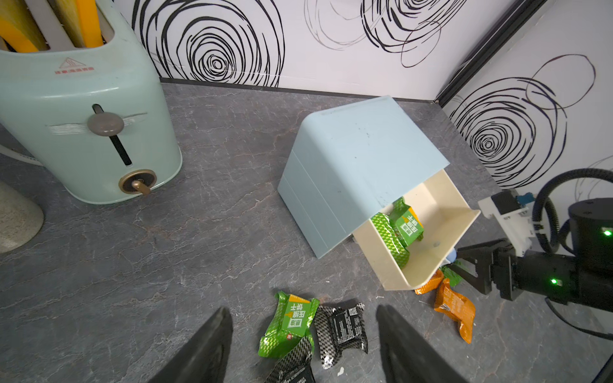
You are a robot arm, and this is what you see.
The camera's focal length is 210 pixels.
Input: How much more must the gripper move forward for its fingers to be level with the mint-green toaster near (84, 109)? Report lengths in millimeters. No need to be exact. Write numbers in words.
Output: One hundred twenty-nine millimetres.
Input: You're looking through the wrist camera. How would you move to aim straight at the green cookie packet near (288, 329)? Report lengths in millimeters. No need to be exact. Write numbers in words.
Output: Twenty millimetres to the left, one hundred seventy-one millimetres down.
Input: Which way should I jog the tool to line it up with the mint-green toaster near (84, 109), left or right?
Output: Left.
